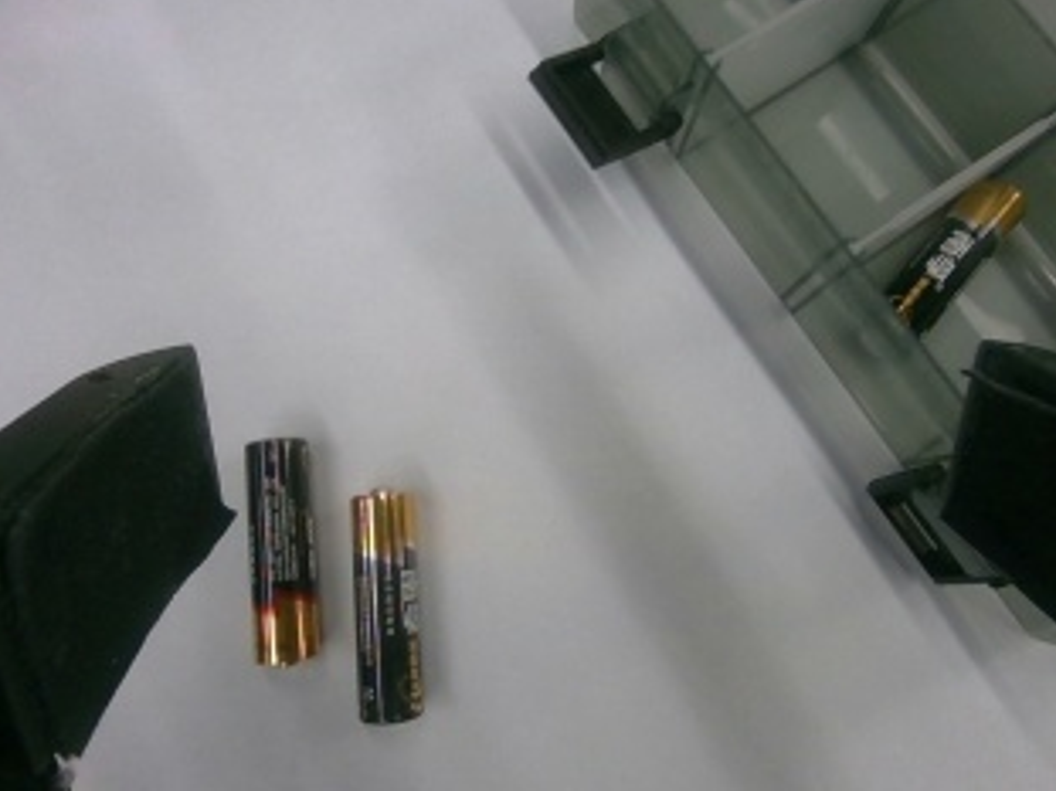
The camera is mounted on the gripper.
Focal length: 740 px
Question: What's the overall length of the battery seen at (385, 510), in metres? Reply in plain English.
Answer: The true length of the battery seen at (385, 510), not its pixel size, is 0.048 metres.

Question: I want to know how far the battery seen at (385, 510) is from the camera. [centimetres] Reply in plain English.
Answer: In camera coordinates, the battery seen at (385, 510) has a depth of 16.3 centimetres.

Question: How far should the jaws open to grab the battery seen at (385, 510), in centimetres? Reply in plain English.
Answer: A gripper closing on the battery seen at (385, 510) needs an opening of about 1.3 centimetres.

